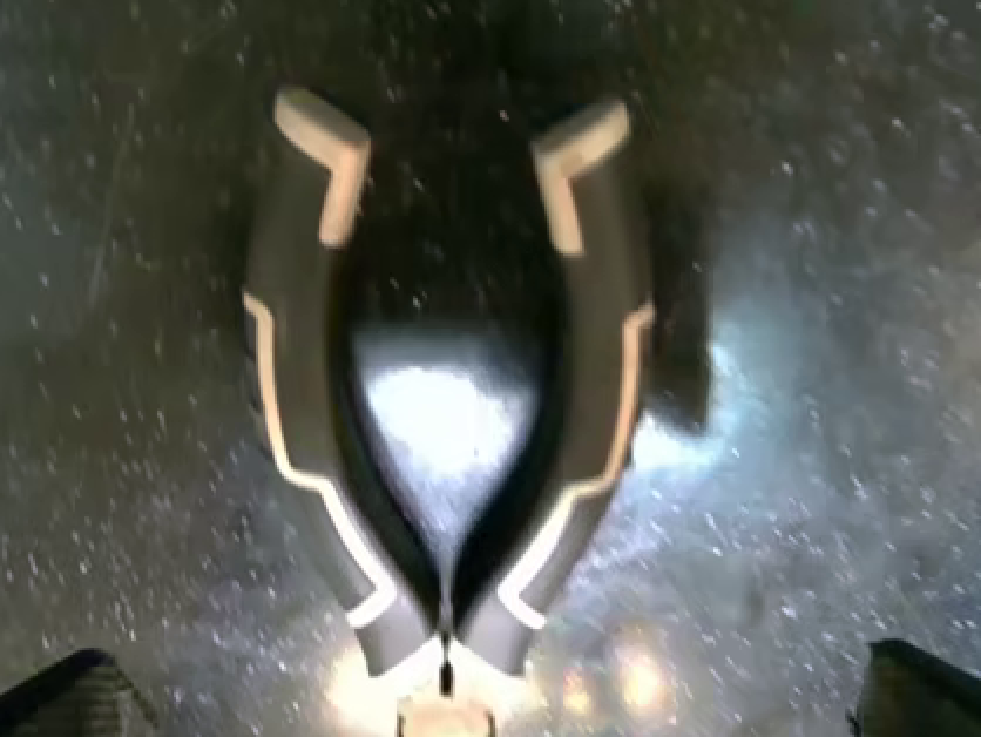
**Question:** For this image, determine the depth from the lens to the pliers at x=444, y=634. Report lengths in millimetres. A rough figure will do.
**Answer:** 135 mm.

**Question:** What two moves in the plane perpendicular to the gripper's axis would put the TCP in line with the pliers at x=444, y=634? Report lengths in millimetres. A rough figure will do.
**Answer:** Left by 7 mm; down by 20 mm.

